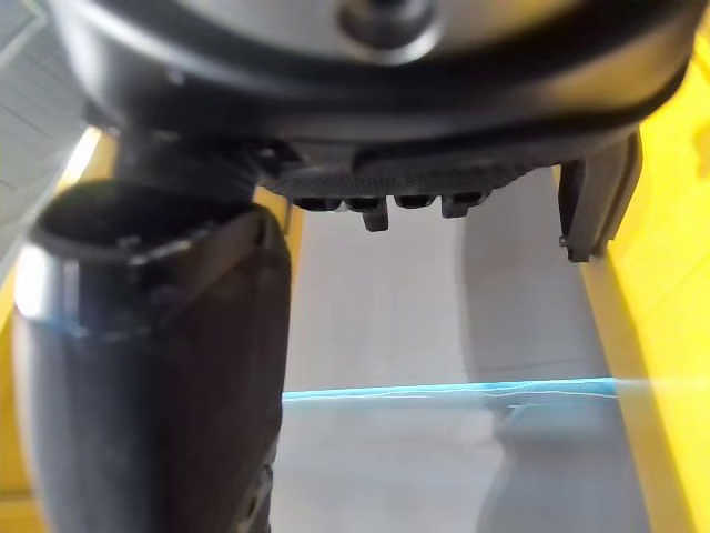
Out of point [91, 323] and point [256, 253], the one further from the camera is point [256, 253].
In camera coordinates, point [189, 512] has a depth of 55 millimetres.
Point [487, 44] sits 45 millimetres from the camera.
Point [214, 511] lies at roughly 61 millimetres from the camera.
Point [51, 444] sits 44 millimetres from the camera.
